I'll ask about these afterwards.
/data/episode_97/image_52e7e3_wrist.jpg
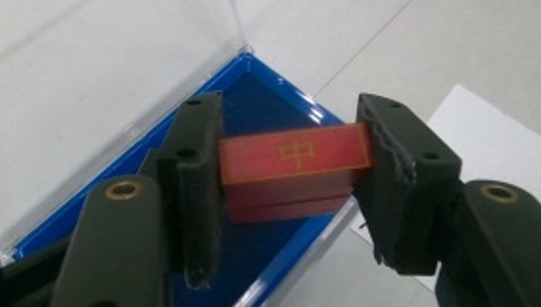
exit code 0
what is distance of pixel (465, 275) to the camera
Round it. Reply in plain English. Depth: 8cm.
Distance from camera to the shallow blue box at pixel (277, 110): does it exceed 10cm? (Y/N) Y
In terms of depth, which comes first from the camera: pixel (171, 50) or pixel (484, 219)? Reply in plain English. That would be pixel (484, 219).
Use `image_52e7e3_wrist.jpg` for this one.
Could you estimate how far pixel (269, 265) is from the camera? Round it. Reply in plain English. It's about 16cm away.
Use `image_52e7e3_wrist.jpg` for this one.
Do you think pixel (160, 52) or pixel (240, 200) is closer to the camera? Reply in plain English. Looks like pixel (240, 200).
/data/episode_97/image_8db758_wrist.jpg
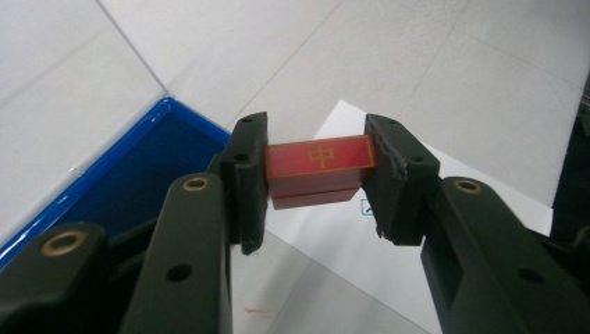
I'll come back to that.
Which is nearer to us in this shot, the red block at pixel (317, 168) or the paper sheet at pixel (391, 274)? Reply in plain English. The red block is closer.
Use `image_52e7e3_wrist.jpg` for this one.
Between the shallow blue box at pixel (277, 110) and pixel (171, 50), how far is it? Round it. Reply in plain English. Roughly 7cm.
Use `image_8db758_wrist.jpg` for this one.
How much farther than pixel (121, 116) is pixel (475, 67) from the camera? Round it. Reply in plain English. Looks like 3cm.
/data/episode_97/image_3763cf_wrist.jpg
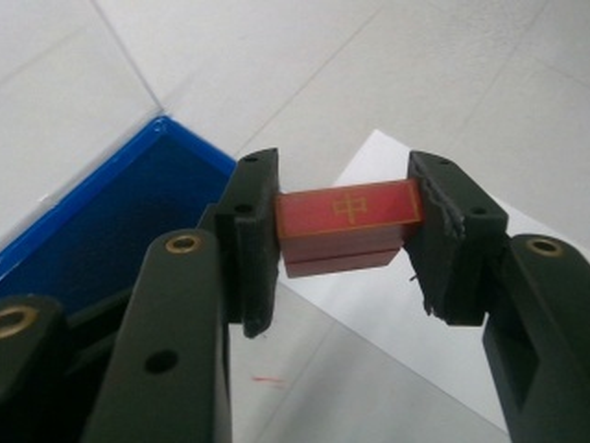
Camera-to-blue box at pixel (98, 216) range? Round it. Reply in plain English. 18cm.
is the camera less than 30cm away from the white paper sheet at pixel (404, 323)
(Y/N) Y
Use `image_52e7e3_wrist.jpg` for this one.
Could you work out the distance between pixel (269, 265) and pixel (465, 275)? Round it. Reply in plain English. approx 9cm
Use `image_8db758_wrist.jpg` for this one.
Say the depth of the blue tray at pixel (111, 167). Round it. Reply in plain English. That's 17cm.
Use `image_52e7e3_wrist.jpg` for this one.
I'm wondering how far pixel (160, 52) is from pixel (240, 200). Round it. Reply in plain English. Straight line: 14cm.
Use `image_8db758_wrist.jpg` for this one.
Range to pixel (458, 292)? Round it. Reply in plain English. That's 6cm.
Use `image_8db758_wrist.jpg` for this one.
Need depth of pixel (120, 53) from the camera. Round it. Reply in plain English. I'd estimate 22cm.
